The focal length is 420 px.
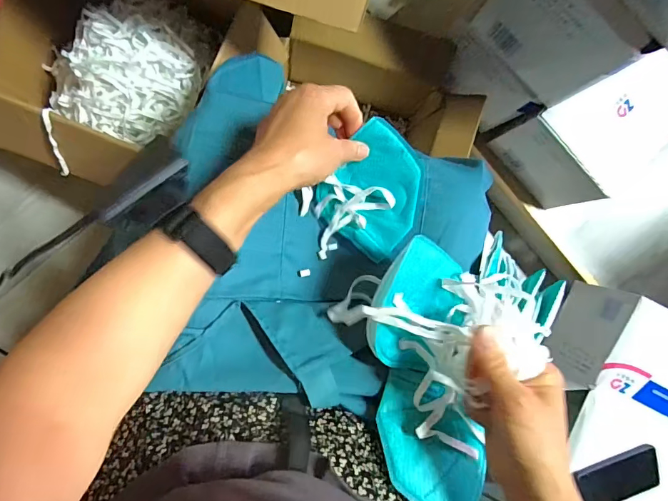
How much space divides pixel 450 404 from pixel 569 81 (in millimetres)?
522

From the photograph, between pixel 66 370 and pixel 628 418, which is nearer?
pixel 66 370

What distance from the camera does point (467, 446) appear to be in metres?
0.377

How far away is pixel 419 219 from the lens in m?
0.442

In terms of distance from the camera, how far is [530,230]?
902 millimetres

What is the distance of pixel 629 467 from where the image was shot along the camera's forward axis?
2.301 ft

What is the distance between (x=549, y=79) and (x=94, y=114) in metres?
0.699

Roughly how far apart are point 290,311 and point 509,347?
19.6 cm

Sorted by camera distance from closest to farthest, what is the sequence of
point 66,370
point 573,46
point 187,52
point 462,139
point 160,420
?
point 66,370
point 160,420
point 573,46
point 187,52
point 462,139

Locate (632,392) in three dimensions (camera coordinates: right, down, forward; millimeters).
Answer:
(482, 229, 686)

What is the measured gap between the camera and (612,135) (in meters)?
0.943

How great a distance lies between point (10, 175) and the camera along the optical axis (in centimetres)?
87.4

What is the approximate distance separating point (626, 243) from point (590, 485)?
18.96 inches

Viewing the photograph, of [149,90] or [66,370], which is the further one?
[149,90]

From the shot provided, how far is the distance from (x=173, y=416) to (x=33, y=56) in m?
0.763

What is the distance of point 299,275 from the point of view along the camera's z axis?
1.458 feet

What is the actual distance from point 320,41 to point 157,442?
26.51 inches

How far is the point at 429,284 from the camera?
0.387 meters

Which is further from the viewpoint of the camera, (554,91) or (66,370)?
(554,91)

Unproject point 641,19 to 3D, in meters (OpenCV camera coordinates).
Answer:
(0.366, -0.275, 0.507)

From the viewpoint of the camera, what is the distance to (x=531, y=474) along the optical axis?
29.6 cm

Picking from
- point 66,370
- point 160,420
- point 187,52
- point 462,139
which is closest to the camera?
point 66,370

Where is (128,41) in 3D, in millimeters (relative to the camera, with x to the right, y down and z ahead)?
(-297, -302, 605)
